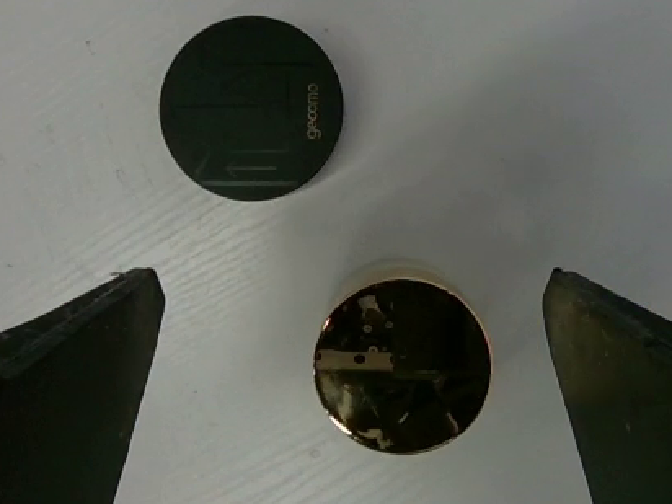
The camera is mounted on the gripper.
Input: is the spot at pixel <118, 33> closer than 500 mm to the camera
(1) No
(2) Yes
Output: 2
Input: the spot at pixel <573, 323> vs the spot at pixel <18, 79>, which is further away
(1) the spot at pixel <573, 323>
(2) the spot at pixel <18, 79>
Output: 2
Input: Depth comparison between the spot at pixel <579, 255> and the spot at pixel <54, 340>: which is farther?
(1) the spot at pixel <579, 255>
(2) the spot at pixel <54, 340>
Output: 1
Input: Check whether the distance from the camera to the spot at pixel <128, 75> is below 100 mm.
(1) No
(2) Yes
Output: 1
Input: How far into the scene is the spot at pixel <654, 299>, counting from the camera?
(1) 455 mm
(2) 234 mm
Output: 2
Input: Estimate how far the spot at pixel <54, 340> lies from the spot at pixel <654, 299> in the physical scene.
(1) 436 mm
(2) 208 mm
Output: 2
